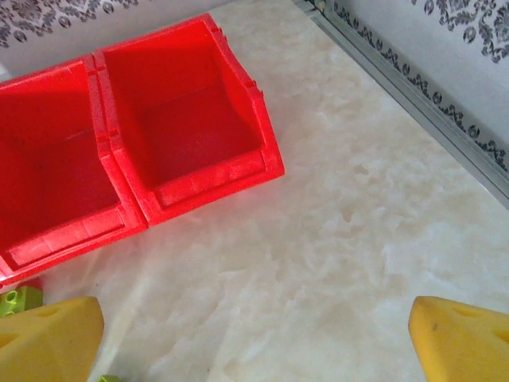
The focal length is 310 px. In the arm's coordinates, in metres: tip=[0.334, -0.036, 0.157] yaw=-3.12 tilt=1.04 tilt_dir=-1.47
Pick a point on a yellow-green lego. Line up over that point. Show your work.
Yellow-green lego: at (24, 298)
Spot straight below the gripper: (285, 361)
Gap right in the image ≈ -0.203 m
Gap up in the image ≈ 0.045 m
Image right, in the arm's axes = (cos(yaw), sin(yaw)) = (cos(-3.12), sin(-3.12)) = (-1.000, -0.022)
Image up, in the arm's axes = (-sin(yaw), cos(yaw)) = (0.022, -1.000)
Move = gap right × image right + gap up × image up = -0.203 × (-1.000, -0.022) + 0.045 × (0.022, -1.000) = (0.204, -0.041) m
Target = tip + move = (0.334, -0.036) + (0.204, -0.041) = (0.538, -0.077) m
Distance to move = √(0.204² + (-0.041)²) = 0.208 m
Lined up already (within 0.02 m)? 0.208 ≥ 0.02, so no
